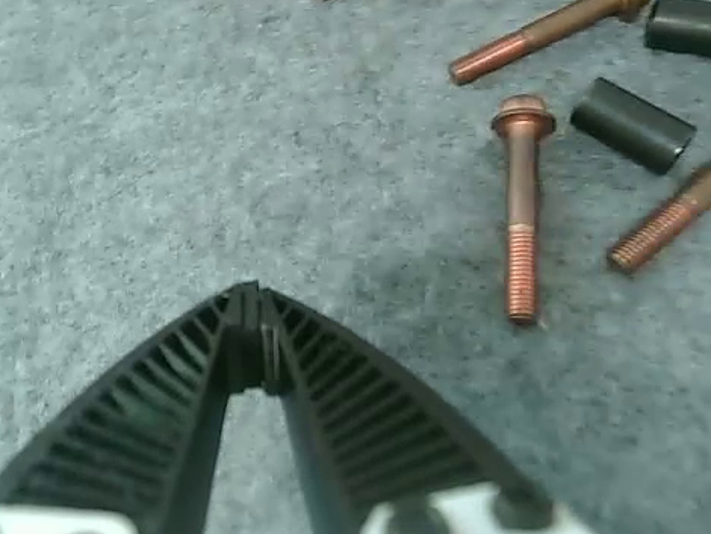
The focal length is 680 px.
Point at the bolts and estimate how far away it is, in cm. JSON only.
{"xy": [519, 203], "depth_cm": 21.7}
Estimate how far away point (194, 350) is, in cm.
11.0
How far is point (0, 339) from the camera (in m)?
0.238
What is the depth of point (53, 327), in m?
0.236
